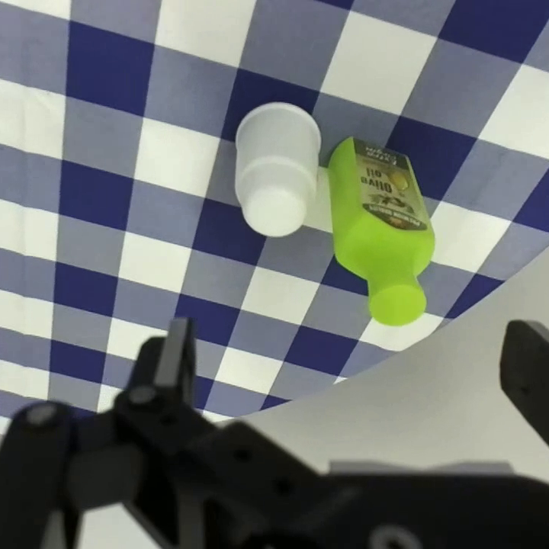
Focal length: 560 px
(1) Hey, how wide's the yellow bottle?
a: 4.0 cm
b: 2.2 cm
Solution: a
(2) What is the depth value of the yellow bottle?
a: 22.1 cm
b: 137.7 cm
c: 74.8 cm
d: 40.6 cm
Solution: a
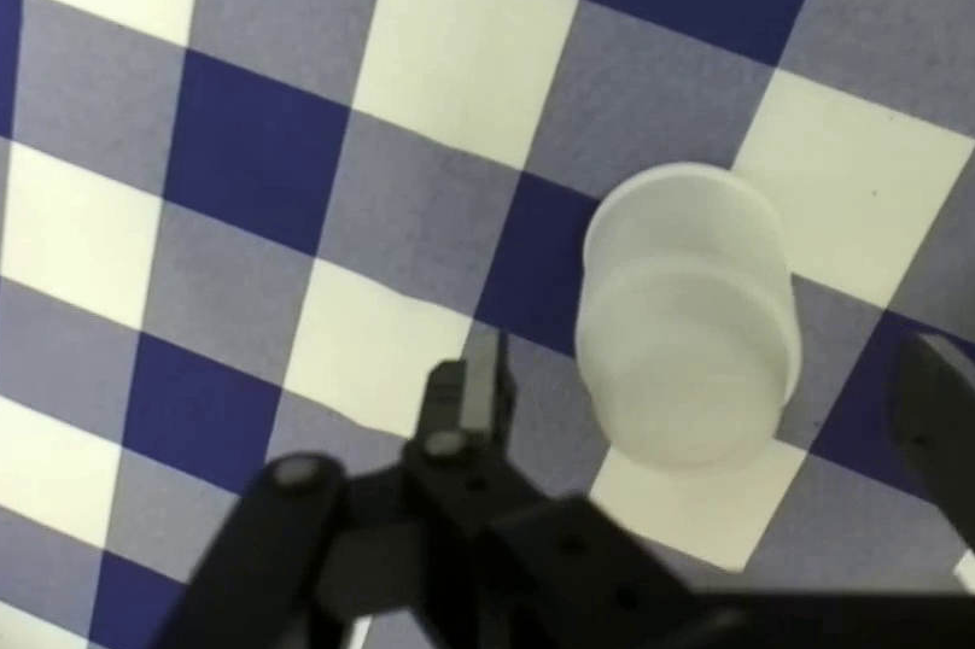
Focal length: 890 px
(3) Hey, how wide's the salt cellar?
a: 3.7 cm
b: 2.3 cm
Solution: a
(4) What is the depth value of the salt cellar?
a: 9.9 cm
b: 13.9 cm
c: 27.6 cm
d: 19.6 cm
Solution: b
